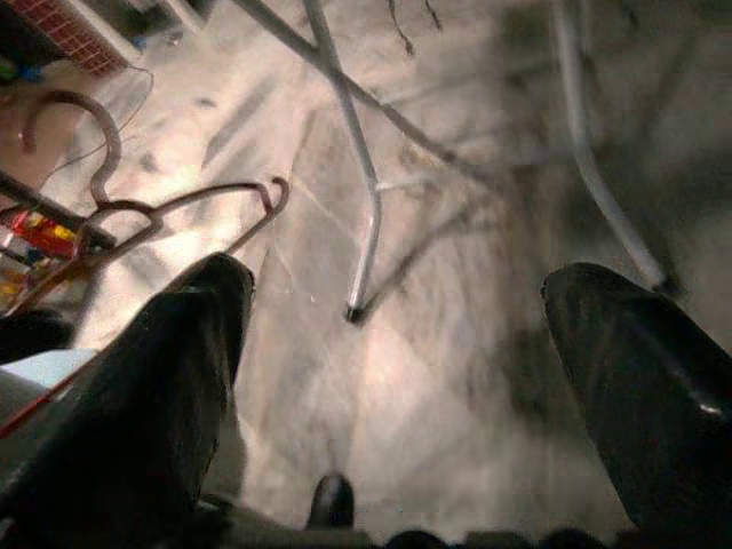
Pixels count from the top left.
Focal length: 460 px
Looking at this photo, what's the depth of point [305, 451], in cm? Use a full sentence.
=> The estimated depth of point [305, 451] from the camera is 79.2 cm.
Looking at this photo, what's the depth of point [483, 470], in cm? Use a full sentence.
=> The estimated depth of point [483, 470] from the camera is 65.9 cm.
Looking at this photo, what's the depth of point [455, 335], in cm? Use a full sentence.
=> The estimated depth of point [455, 335] from the camera is 76.3 cm.
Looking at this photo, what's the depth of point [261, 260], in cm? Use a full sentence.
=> The estimated depth of point [261, 260] from the camera is 104.0 cm.
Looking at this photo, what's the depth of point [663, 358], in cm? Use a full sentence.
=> The estimated depth of point [663, 358] from the camera is 6.6 cm.
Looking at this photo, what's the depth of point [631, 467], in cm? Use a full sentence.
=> The estimated depth of point [631, 467] from the camera is 7.4 cm.
